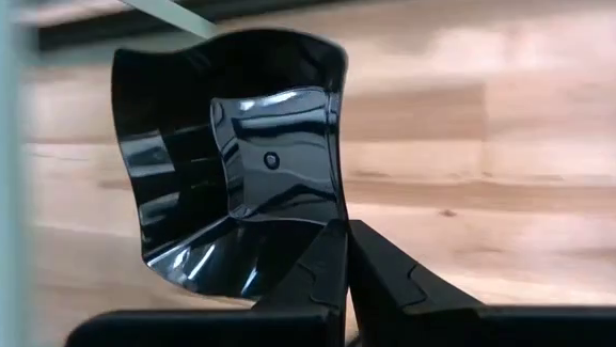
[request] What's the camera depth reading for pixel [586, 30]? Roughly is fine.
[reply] Roughly 0.20 m.
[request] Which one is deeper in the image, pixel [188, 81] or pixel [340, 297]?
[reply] Pixel [188, 81].
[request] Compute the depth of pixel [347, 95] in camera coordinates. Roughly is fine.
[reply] Roughly 0.25 m.
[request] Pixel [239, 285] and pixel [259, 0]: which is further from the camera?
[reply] Pixel [259, 0].
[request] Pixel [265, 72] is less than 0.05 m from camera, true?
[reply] No.
